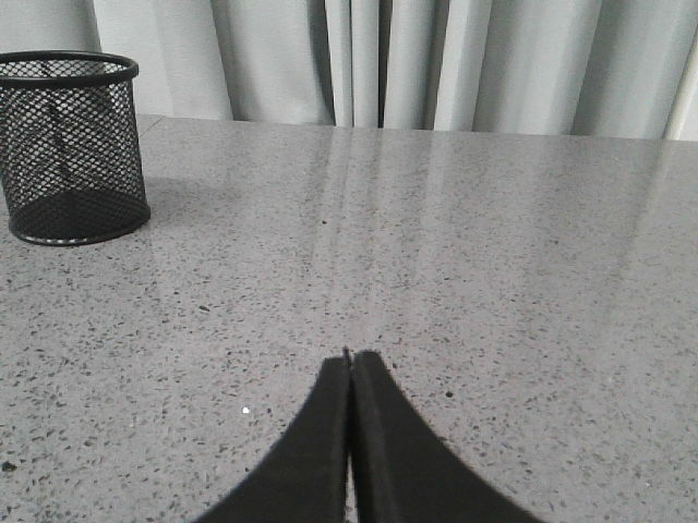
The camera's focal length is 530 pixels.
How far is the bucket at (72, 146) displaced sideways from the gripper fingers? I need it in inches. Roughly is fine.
Left 6 inches
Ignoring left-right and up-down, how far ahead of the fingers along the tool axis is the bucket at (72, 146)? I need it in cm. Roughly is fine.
20 centimeters
